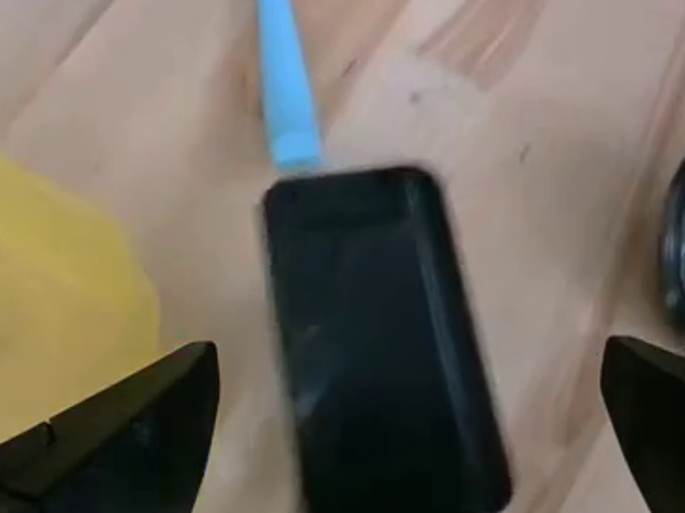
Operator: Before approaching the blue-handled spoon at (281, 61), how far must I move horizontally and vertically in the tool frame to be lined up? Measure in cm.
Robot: Left 3.8 centimetres and up 4.9 centimetres.
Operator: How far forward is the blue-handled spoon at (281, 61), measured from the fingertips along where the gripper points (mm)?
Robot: ~105 millimetres.
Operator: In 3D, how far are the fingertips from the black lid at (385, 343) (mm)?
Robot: ~19 millimetres.
